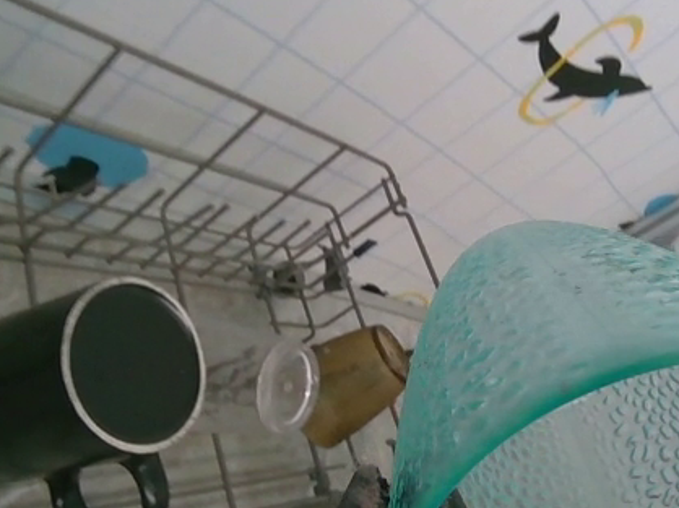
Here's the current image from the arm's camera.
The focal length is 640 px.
In the depth comparison of the spot at x=151, y=148 and the spot at x=254, y=216, the closer one is the spot at x=151, y=148.
The image puts the spot at x=605, y=344 at a depth of 8.2 centimeters.
The Euclidean distance from the spot at x=254, y=216 to the spot at x=319, y=422 measures 21.9 centimeters.
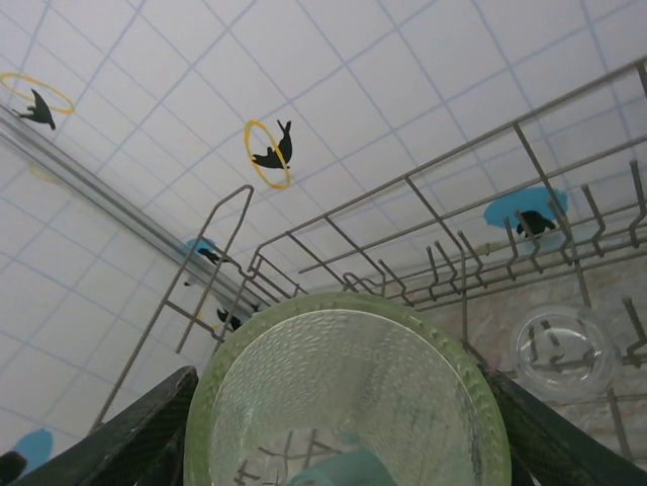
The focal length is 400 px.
In the depth comparison of the spot at x=50, y=252 and the spot at x=187, y=108, the closer one is the spot at x=187, y=108.
The image puts the spot at x=211, y=184 at a depth of 58.5 centimeters.
The Euclidean distance from the spot at x=211, y=184 to the spot at x=219, y=331 measures 33.7 centimeters.
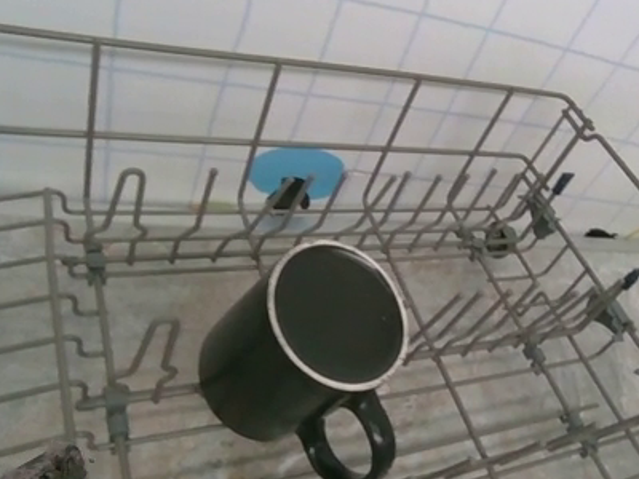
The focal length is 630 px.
In the depth comparison of the spot at x=612, y=473 and the spot at x=558, y=91, the closer one is the spot at x=612, y=473.
The image puts the spot at x=302, y=417 at a depth of 32.3 centimeters.
The Euclidean distance from the spot at x=535, y=438 to the spot at x=301, y=213 measures 27.1 centimeters.
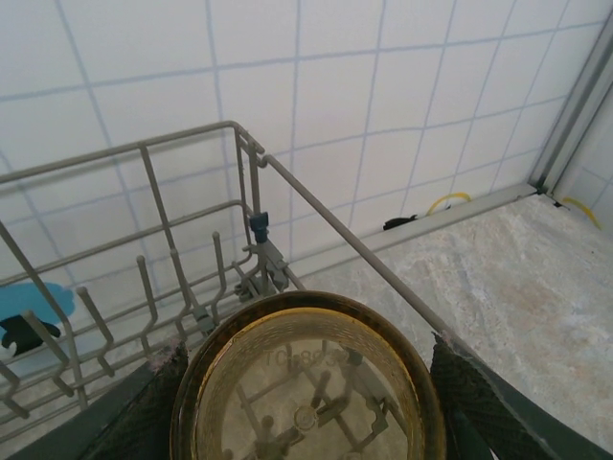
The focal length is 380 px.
In the depth comparison of the spot at x=597, y=356 and the spot at x=458, y=154, the closer one is the spot at x=597, y=356.
The image puts the spot at x=354, y=132 at a depth of 34.5 centimeters.
The Euclidean distance from the spot at x=458, y=154 to the spot at x=376, y=298 measures 20.3 centimeters.
